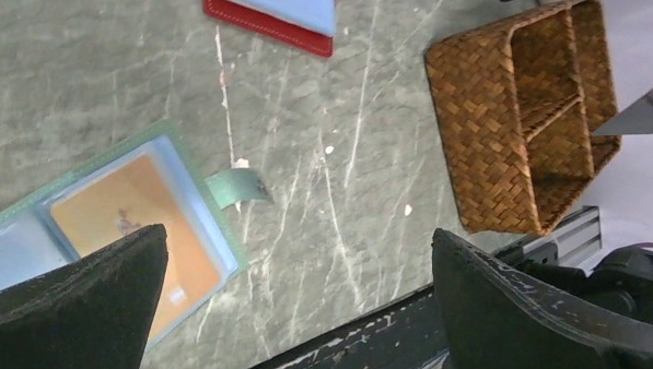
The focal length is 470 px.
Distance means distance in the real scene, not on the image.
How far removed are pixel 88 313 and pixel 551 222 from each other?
0.44 meters

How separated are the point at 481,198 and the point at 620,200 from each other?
428 millimetres

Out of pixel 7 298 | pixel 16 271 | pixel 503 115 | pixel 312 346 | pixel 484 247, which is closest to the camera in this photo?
pixel 7 298

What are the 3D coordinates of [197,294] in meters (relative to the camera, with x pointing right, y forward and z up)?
(-0.072, 0.264, -0.062)

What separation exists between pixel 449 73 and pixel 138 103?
0.27 metres

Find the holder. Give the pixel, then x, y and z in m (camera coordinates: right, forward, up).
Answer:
(51, 245), at (-0.132, 0.223, -0.029)

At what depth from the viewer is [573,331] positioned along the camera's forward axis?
0.238ft

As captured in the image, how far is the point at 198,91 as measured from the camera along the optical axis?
280 millimetres

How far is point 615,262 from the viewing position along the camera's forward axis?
467 millimetres

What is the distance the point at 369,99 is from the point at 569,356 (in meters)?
0.33

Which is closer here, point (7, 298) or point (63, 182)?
point (7, 298)

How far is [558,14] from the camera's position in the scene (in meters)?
0.48

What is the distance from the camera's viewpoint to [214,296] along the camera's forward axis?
28.8cm

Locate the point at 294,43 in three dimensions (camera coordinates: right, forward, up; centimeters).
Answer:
(-2.2, 32.5, 9.8)

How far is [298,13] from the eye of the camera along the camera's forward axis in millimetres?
315

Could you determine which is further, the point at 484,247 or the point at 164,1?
the point at 484,247

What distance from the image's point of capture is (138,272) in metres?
0.12

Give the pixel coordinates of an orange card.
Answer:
(133, 217)

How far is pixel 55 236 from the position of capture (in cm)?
22.4
